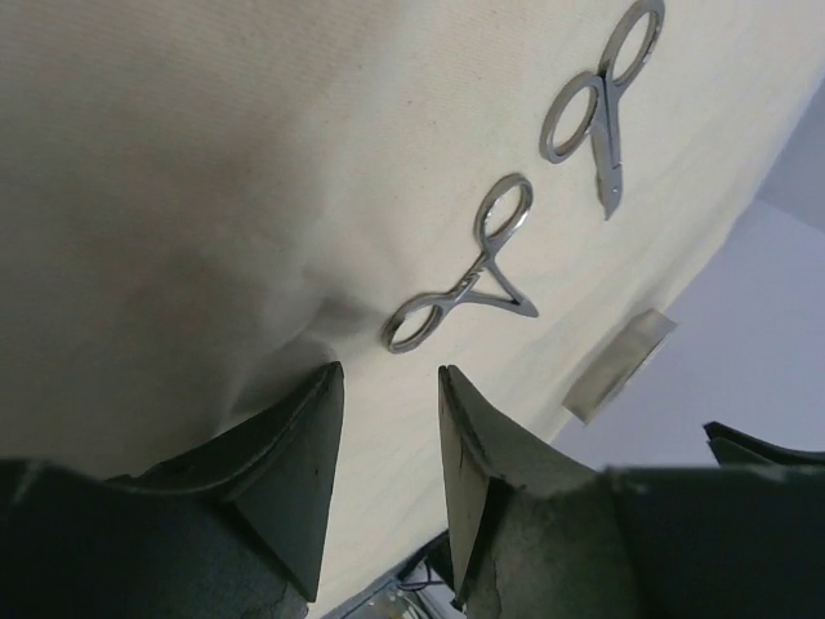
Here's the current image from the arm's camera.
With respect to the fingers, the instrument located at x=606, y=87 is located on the right.
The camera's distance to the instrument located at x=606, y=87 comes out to 15 cm.
